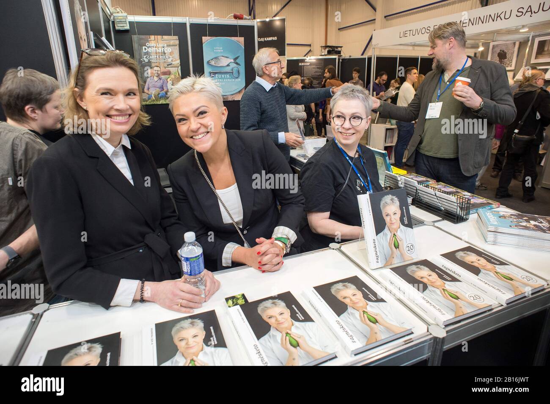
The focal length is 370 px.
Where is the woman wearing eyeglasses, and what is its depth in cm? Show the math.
Pixel: (107, 198)
Edge pixels: (83, 53), (127, 304)
Apparent size = √((127 - 83)² + (304 - 53)²) = 255 px
Real size ≈ 71.3 cm
Depth = focal length × real size / apparent size = 370 × 71.3 / 255 = 103.5 cm
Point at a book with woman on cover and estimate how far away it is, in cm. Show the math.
Pixel: (436, 291)
Edge pixels: (382, 270), (488, 310)
Apparent size = √((488 - 382)² + (310 - 270)²) = 113 px
Real size ≈ 29.6 cm
Depth = focal length × real size / apparent size = 370 × 29.6 / 113 = 96.9 cm
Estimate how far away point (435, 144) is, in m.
1.871
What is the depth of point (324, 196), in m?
1.331
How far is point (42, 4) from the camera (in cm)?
121.8
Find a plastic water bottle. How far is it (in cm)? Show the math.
Pixel: (192, 262)
Edge pixels: (187, 231), (203, 297)
Apparent size = √((203 - 187)² + (297 - 231)²) = 68 px
Real size ≈ 17.4 cm
Depth = focal length × real size / apparent size = 370 × 17.4 / 68 = 94.7 cm
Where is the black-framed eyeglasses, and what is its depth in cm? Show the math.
Pixel: (95, 53)
Edge pixels: (78, 60), (125, 51)
Apparent size = √((125 - 78)² + (60 - 51)²) = 48 px
Real size ≈ 13.4 cm
Depth = focal length × real size / apparent size = 370 × 13.4 / 48 = 103.3 cm
